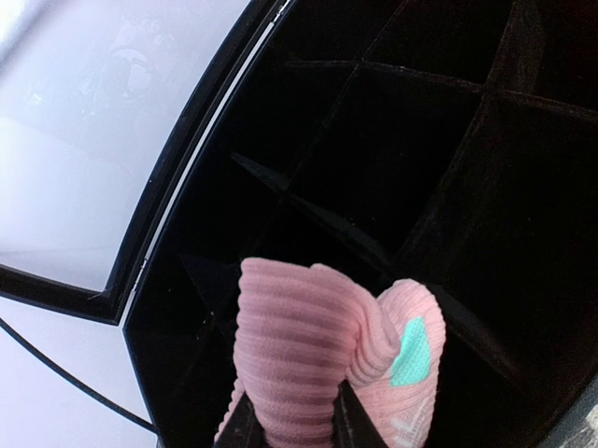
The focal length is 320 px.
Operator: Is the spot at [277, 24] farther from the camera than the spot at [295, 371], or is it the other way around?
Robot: The spot at [277, 24]
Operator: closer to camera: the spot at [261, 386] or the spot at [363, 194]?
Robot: The spot at [261, 386]
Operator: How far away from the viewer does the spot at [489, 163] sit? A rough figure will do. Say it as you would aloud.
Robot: One hundred twenty-three millimetres
